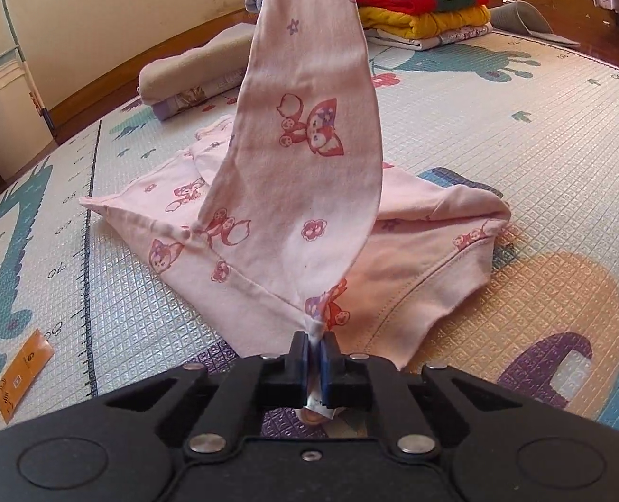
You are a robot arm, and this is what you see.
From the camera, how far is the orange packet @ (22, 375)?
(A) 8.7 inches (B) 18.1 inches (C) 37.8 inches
(A) 8.7 inches
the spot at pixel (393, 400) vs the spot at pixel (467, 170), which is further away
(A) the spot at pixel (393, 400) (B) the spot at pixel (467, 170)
(B) the spot at pixel (467, 170)
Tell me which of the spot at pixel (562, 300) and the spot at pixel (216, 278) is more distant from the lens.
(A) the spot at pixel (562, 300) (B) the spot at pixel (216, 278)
(B) the spot at pixel (216, 278)
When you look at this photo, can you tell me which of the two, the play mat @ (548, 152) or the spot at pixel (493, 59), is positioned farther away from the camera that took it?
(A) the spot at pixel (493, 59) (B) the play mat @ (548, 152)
(A) the spot at pixel (493, 59)
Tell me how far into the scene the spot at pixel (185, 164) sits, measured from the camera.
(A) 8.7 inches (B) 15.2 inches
(B) 15.2 inches
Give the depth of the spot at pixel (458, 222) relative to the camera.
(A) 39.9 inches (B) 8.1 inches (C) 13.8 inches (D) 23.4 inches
(B) 8.1 inches
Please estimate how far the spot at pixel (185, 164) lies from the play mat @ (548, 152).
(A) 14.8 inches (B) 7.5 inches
(A) 14.8 inches
